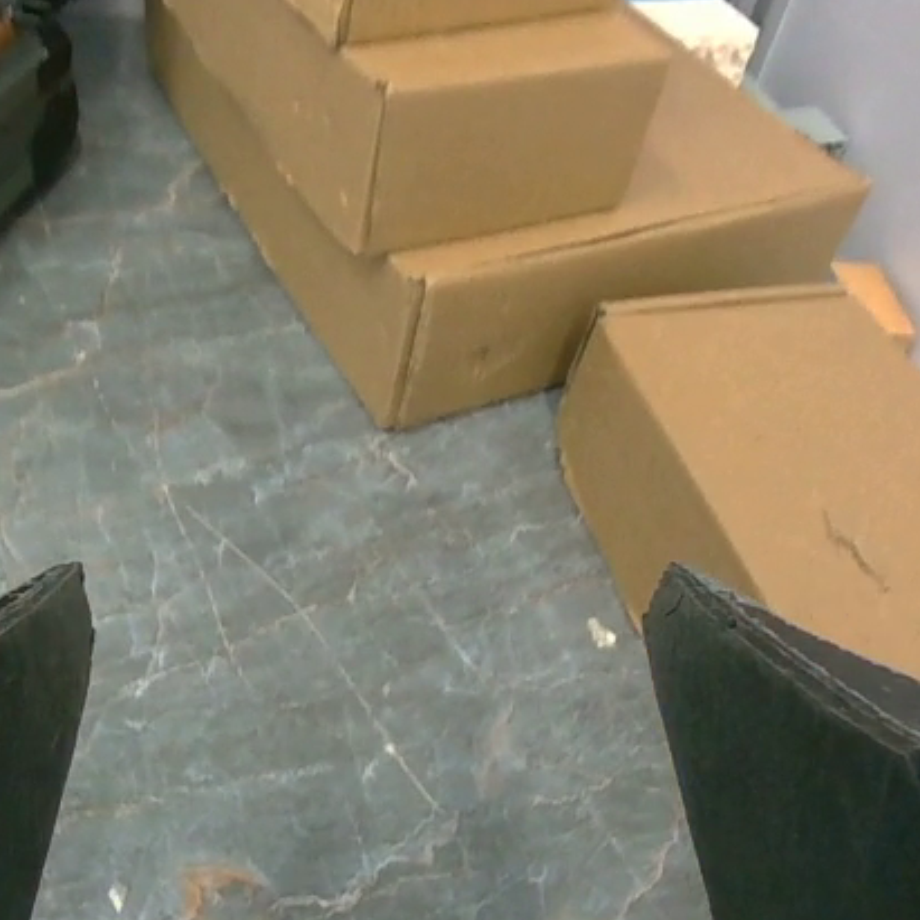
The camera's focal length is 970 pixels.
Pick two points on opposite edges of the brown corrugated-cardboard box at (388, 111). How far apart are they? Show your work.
Real span: about 13.8 cm
Edges: (223, 81), (635, 156)
Apparent span = sqrt((635 - 223)^2 + (156 - 81)^2) = 419 px
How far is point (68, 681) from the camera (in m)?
0.136
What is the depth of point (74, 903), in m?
0.214
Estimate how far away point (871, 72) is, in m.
0.442
